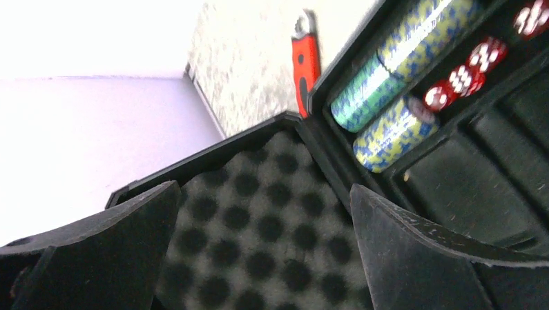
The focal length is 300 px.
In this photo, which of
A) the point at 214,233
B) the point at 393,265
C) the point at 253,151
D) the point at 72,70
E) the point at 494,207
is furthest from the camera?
the point at 72,70

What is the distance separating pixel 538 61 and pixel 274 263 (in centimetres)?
25.1

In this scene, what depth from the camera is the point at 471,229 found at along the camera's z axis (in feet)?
0.82

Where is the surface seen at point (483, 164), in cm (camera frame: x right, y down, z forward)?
(16.1, 0.8, 22.8)

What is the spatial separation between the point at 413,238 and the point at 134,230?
9.0cm

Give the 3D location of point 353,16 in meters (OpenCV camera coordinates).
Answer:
(0.082, -0.144, 0.309)

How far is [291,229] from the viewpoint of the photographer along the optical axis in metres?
0.29

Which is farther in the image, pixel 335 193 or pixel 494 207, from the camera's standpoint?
pixel 335 193

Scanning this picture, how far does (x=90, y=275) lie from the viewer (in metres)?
0.08

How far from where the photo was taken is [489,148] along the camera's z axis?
227 millimetres

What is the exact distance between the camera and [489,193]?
23.1 cm

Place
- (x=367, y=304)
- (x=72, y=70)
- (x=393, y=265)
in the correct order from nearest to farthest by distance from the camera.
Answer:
(x=393, y=265) < (x=367, y=304) < (x=72, y=70)

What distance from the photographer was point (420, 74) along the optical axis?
0.24m

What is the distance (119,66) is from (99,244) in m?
0.59

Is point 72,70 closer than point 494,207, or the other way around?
point 494,207

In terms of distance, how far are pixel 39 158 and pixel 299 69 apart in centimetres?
41.1

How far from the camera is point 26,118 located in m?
0.47

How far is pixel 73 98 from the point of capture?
1.745 feet

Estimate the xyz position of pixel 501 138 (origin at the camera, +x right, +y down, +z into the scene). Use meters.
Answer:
(0.169, -0.012, 0.219)

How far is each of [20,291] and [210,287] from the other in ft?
0.77

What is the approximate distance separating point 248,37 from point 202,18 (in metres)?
0.15

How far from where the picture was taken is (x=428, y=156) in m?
0.27

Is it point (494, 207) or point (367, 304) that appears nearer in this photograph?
point (494, 207)
